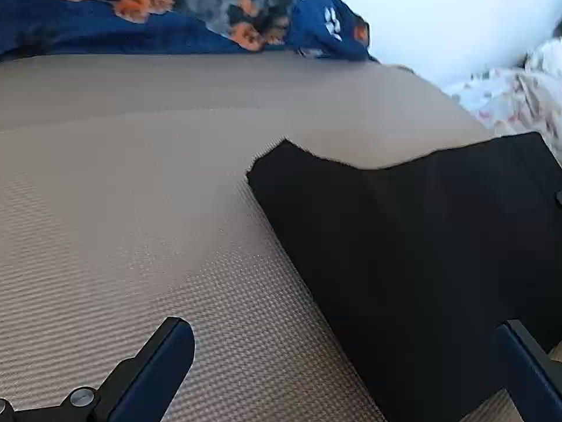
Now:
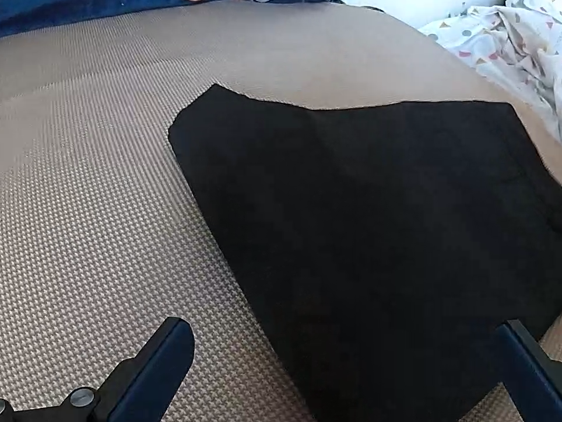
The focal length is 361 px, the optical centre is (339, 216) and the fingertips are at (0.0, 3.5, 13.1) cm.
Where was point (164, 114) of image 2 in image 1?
[240, 157]
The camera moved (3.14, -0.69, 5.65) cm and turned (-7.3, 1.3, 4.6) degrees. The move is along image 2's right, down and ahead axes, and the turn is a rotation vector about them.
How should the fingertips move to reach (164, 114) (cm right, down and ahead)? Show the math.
Match in image 1: (240, 157)
Lens distortion: too large to triangulate
Depth by eye ≈ 23.7 cm
Right of the camera ≈ -13.0 cm
Down from the camera ≈ -7.6 cm
From the fingertips = (right, down, depth) - fingertips = (-13.0, -7.6, 23.7) - (0.0, 3.5, 13.1) = (-13.0, -11.1, 10.6) cm
Between the fingers? no
